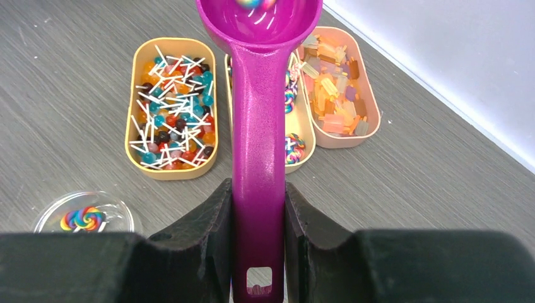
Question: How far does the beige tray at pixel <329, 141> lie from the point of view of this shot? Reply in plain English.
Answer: That's 35.9 cm.

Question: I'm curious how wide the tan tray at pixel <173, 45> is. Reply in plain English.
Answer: About 10.6 cm, judging by the image.

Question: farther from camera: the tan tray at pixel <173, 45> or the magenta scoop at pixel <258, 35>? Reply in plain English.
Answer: I'd go with the tan tray.

